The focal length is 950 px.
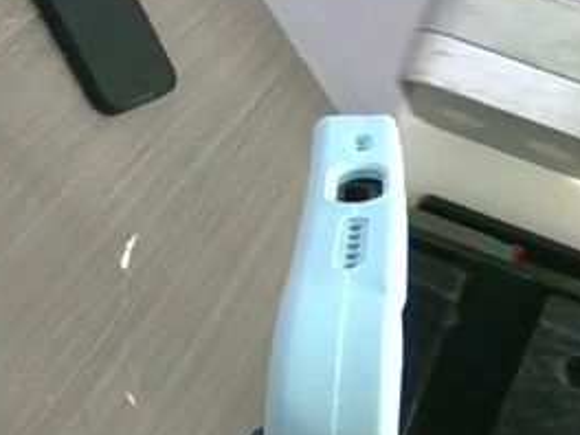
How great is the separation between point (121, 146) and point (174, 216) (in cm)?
5.4

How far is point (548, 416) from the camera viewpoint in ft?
0.63

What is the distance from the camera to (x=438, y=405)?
21.7 cm

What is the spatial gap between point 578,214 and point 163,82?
18.15 inches

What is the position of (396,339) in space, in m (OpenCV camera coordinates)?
(0.011, 0.012, 0.093)

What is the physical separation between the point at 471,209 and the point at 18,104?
15.47 inches

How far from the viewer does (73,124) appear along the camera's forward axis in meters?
0.57

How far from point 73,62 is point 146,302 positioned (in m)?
0.15

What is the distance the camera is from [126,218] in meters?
0.58

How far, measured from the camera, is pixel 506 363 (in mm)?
206

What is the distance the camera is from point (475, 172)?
20.7 centimetres

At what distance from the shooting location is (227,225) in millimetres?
648

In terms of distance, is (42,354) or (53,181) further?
(53,181)

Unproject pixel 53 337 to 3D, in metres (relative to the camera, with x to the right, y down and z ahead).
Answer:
(-0.125, 0.065, 0.509)

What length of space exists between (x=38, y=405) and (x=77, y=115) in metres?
0.18

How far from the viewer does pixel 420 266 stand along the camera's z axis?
200mm

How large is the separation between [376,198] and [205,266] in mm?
515

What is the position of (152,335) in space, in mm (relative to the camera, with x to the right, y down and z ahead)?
(-81, 71, 564)

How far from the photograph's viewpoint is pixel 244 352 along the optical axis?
2.026 feet
